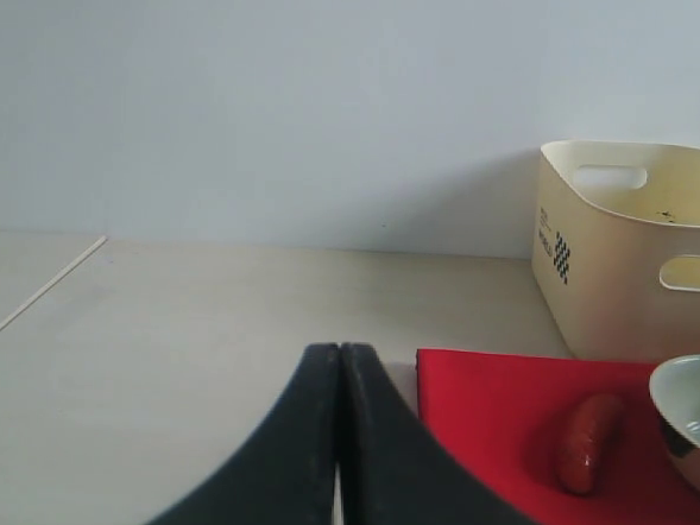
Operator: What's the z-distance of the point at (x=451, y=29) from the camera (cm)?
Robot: Maybe 57.2 centimetres.
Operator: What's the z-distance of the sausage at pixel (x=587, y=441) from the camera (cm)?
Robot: Maybe 35.8 centimetres.
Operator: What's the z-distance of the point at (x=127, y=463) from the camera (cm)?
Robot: Maybe 38.8 centimetres.
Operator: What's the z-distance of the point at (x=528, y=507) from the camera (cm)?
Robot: Maybe 34.2 centimetres.
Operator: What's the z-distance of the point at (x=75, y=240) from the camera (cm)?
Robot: Maybe 70.3 centimetres.
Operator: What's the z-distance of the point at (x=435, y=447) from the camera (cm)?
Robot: Maybe 8.2 centimetres.
